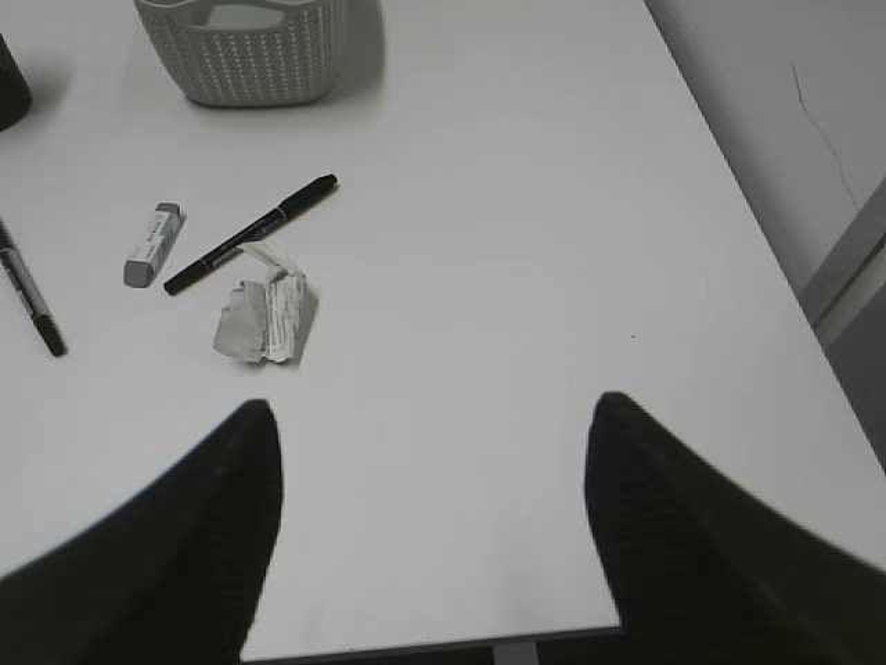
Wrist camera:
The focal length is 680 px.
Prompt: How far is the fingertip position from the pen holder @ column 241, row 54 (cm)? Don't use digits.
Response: forty-four centimetres

